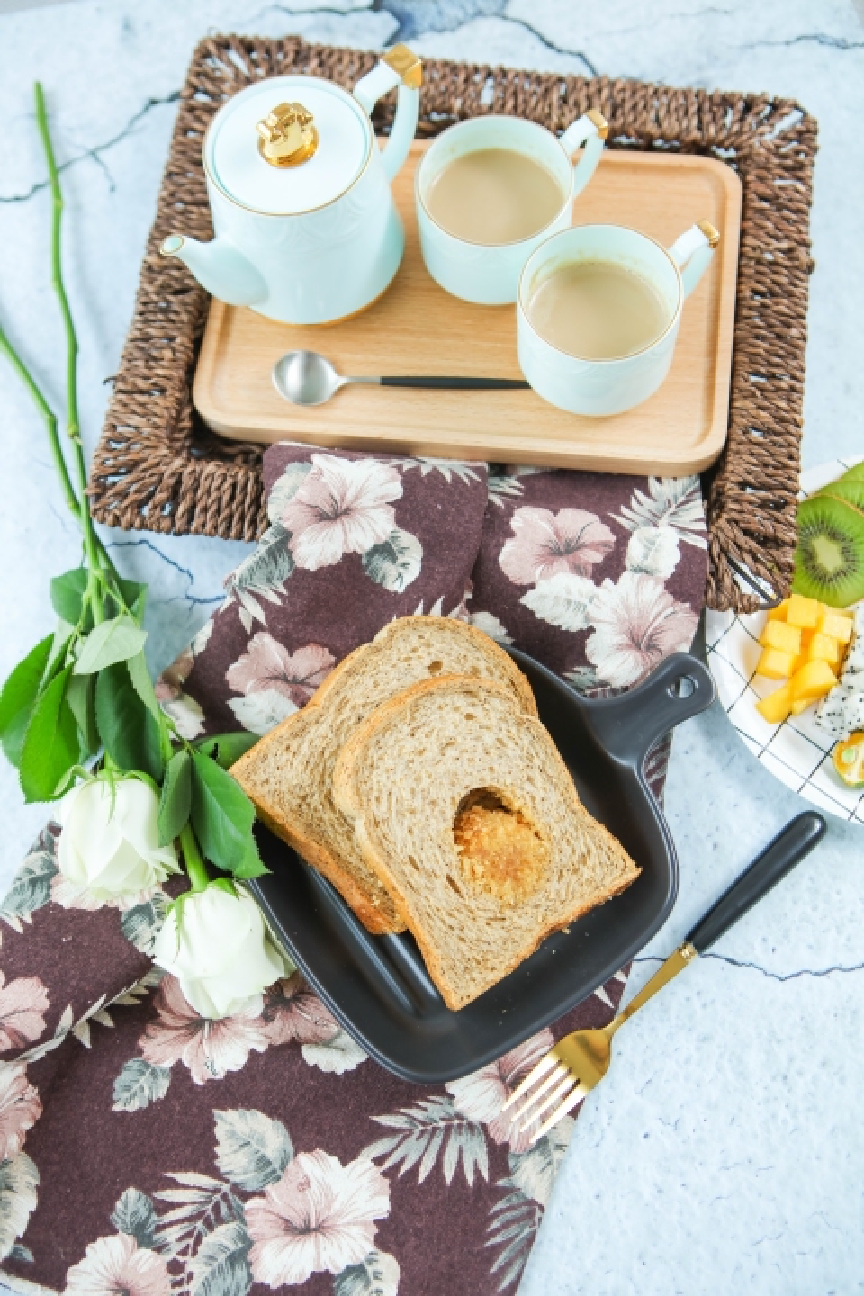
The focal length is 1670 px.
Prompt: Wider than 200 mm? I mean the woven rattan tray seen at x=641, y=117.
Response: yes

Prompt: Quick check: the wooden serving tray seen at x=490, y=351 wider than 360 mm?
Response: no

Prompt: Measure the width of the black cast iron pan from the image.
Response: Probably around 177 mm.

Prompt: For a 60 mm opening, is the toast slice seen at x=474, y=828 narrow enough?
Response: no

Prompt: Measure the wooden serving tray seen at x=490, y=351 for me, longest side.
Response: It comes to about 283 mm.

